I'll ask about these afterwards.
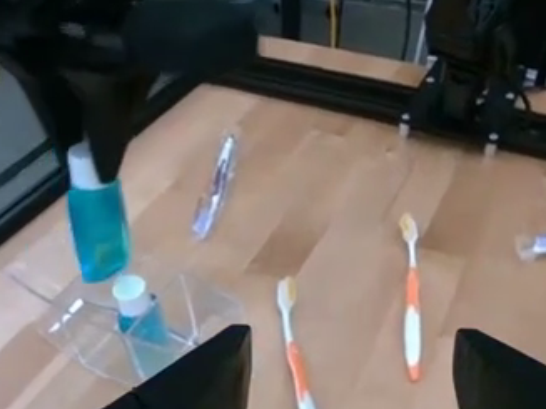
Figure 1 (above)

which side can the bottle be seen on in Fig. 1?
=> left
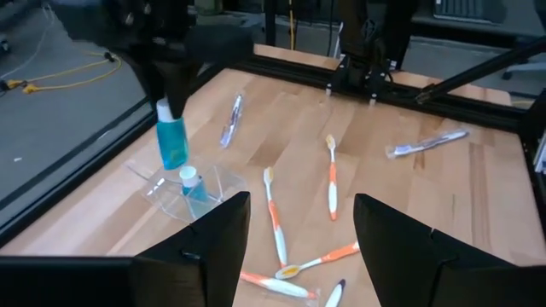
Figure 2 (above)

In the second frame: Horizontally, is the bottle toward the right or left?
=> left
